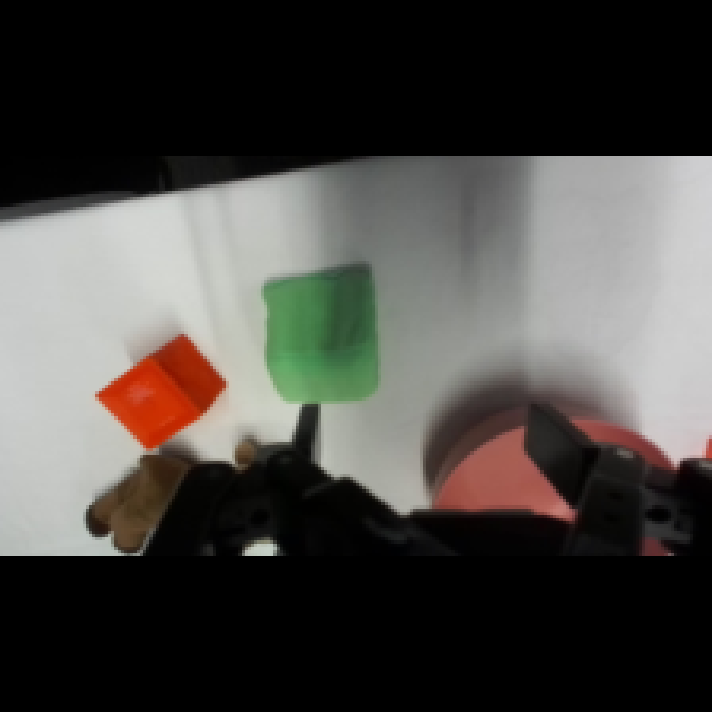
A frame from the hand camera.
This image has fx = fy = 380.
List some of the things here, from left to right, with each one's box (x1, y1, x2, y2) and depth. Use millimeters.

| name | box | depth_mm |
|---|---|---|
| brown teddy bear | [86, 442, 257, 553] | 308 |
| orange cube | [99, 337, 226, 448] | 268 |
| green cloth block | [264, 267, 378, 404] | 258 |
| pink round plate | [435, 410, 674, 521] | 327 |

